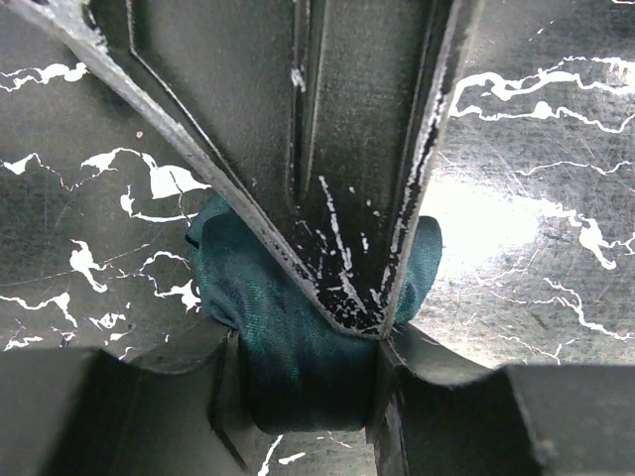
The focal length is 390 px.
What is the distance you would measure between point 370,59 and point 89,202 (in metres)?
0.140

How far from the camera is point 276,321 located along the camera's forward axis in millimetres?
93

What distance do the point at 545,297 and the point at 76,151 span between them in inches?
7.95

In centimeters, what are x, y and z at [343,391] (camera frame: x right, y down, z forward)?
(0.6, 3.8, 9.7)

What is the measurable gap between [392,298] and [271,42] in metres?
0.056

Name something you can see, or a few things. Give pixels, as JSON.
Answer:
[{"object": "tie", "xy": [288, 338]}]

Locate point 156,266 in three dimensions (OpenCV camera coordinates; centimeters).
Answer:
(-6.6, 1.0, 15.7)

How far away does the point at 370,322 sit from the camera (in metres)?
0.089

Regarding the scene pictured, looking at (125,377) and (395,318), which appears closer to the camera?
(125,377)

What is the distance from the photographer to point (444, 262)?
0.521 feet

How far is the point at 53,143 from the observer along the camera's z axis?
15.6 centimetres

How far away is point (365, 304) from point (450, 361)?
21 millimetres

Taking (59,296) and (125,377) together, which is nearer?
(125,377)

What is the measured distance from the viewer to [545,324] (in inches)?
6.29

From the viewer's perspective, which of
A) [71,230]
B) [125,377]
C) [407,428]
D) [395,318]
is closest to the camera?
[125,377]

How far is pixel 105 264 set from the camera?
0.156 meters

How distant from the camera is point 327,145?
2.69 inches

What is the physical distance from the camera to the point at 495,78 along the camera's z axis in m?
0.159
